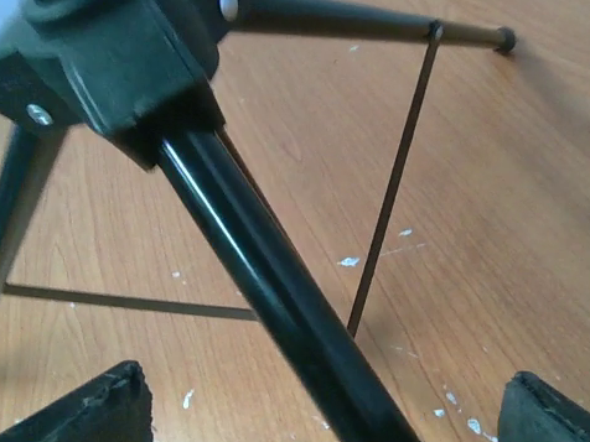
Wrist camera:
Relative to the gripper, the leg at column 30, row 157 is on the left.
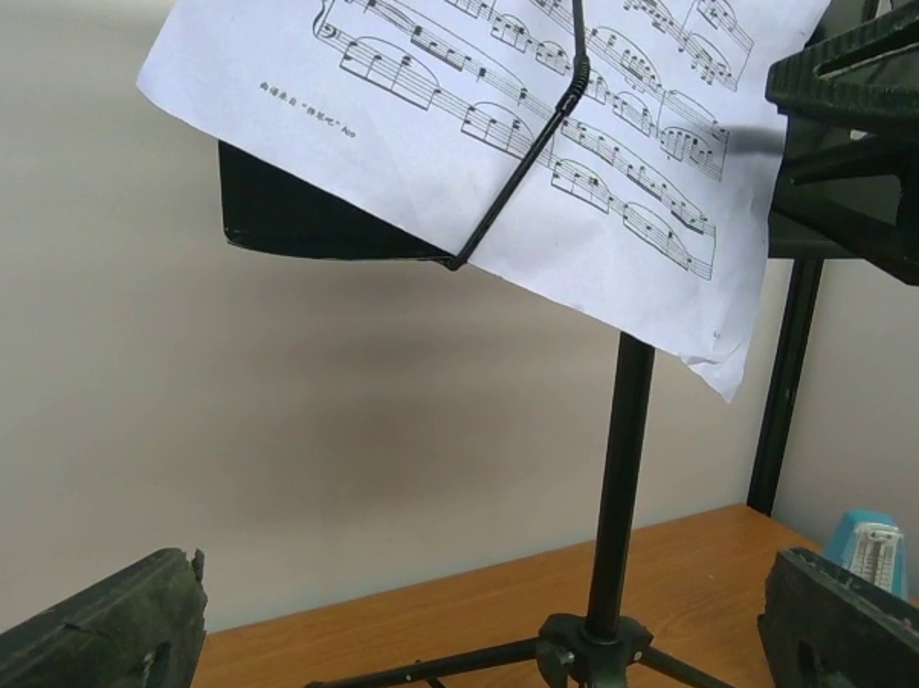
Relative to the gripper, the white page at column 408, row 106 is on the left.
